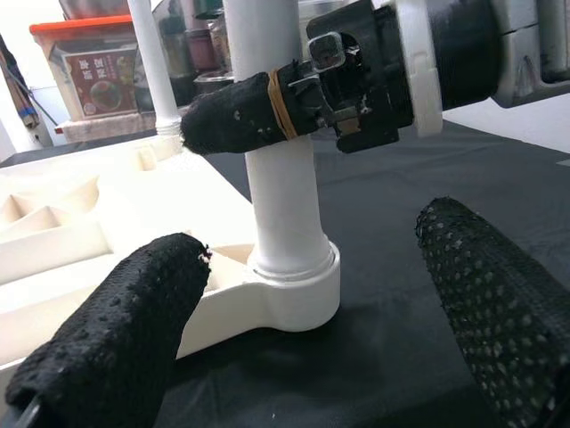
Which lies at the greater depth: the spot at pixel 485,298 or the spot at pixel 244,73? the spot at pixel 244,73
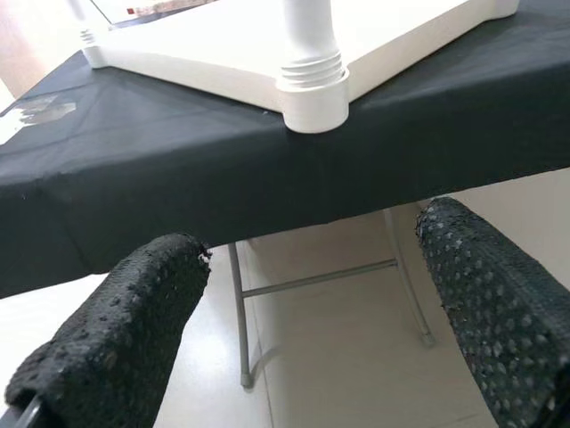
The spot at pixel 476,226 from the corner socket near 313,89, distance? around 18.2 cm
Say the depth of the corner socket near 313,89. around 24.1 cm
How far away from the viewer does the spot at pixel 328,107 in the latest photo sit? around 25.1 cm
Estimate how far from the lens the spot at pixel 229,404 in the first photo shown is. around 16.7 cm
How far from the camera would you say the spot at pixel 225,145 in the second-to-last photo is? around 15.8 cm
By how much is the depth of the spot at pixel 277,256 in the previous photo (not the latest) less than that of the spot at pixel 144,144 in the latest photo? 9.7 cm
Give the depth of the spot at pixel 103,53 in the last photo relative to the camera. around 55.8 cm
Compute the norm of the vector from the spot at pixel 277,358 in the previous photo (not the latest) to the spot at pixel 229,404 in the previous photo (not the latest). around 3.2 cm
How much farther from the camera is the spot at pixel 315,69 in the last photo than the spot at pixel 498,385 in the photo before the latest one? 17.0 cm
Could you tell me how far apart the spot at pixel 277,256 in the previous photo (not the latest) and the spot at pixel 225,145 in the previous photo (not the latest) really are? around 6.5 cm
